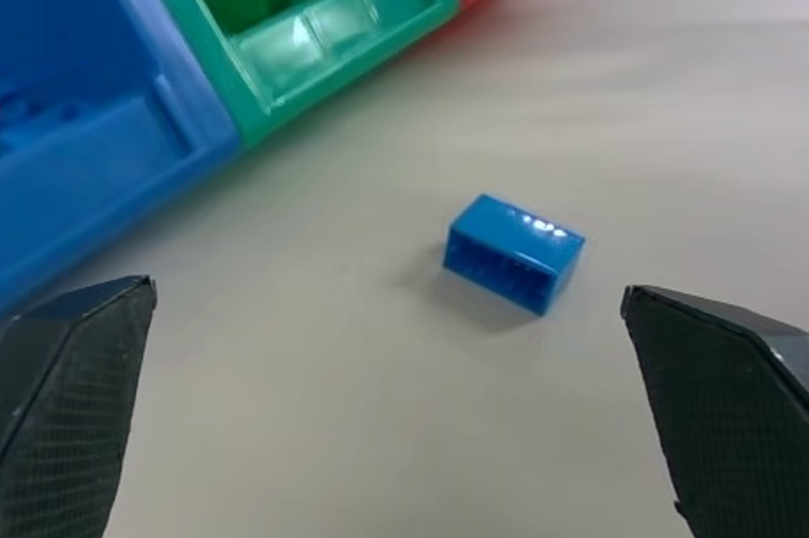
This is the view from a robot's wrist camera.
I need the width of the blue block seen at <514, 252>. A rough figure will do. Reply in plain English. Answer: The width of the blue block seen at <514, 252> is 3 cm.
